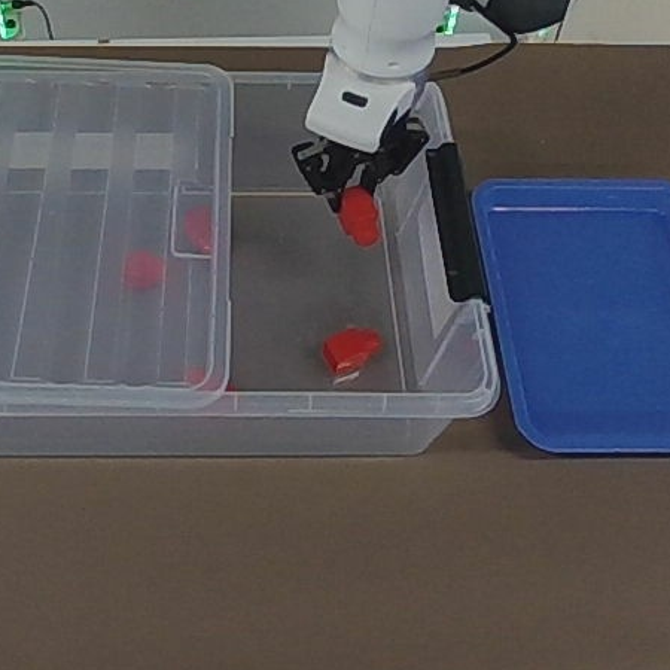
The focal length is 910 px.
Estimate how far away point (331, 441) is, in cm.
92.1
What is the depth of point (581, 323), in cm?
99.8
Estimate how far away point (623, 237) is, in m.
1.068
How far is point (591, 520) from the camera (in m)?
0.879
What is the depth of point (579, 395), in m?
0.949
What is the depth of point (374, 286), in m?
1.029
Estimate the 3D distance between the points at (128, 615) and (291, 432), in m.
0.231
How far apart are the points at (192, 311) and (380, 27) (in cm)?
29.0
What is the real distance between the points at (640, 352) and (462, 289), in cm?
28.1
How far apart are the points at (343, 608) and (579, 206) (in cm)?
54.4
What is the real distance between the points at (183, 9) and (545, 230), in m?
1.151
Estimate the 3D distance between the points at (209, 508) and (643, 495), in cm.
42.6
